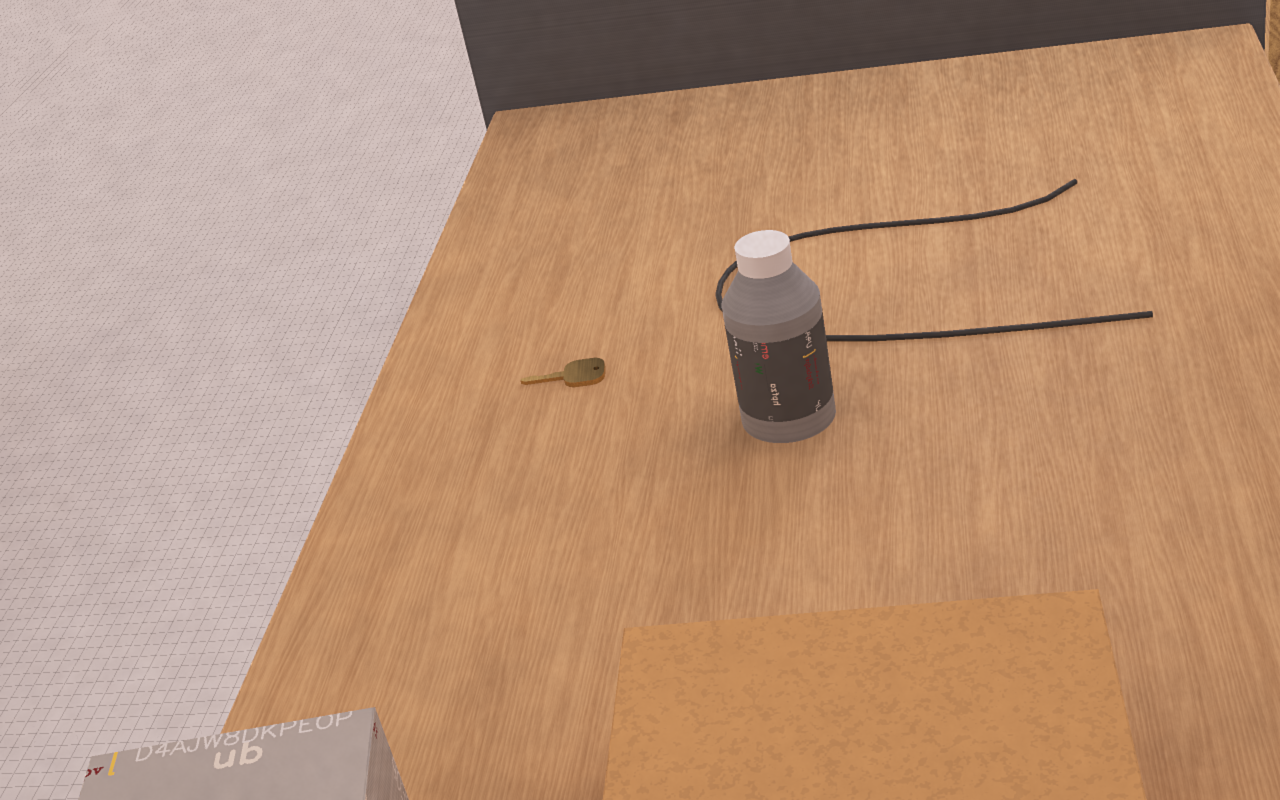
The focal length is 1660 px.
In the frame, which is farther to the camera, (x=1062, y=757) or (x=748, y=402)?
(x=748, y=402)

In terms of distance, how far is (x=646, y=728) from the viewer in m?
0.66

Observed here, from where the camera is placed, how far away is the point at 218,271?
3025 mm

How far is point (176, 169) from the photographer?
3.45 metres

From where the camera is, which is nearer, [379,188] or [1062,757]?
[1062,757]

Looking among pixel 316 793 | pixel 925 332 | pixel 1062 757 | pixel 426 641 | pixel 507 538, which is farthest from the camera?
pixel 925 332

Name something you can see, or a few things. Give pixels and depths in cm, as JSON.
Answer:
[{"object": "key", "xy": [574, 374], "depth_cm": 103.7}]

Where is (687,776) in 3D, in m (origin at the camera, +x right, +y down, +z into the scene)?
(0.018, 0.144, 0.636)

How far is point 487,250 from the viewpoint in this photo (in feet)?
3.95

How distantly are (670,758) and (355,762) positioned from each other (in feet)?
0.43

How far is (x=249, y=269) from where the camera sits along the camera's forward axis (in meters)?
3.01

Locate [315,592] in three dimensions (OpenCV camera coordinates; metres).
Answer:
(-0.177, 0.105, 0.907)

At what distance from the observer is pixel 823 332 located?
92.5 centimetres

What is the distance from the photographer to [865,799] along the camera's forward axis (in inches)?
24.06

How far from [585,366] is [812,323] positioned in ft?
0.61

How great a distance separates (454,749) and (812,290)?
316mm

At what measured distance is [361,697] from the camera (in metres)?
0.83

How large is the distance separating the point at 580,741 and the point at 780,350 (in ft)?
0.82
